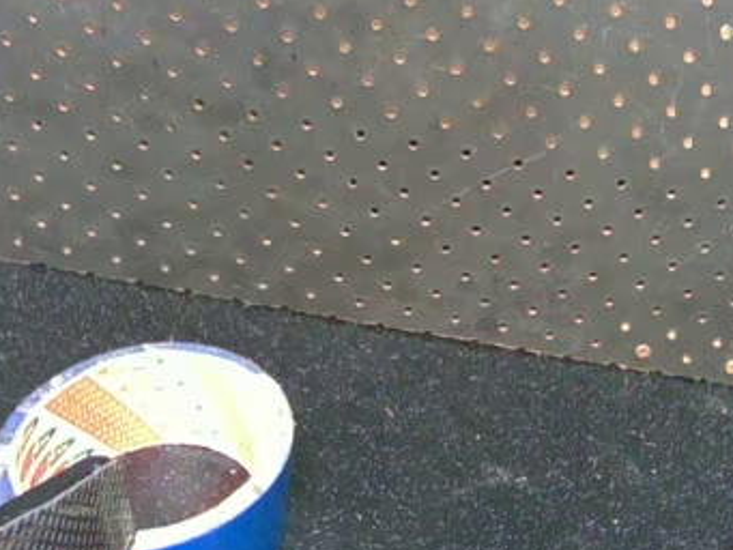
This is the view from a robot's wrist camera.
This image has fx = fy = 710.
<question>Looking at a transparency of this image from the side where it reads correctly, is the pegboard at (669, 117) to the left or right?</question>
<answer>right</answer>
<question>Which sideways direction, right or left, would not bring the gripper nearer to the tape roll at (173, 392) as the camera sees it?</question>
<answer>right</answer>
